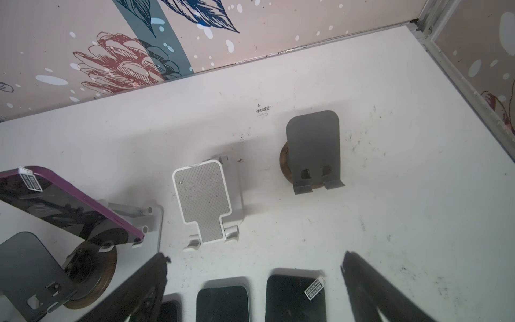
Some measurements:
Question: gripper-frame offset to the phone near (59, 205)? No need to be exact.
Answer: left 20 centimeters, then down 4 centimeters, then forward 9 centimeters

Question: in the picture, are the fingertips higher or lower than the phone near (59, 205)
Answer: lower

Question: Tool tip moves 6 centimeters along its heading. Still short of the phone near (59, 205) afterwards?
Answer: yes

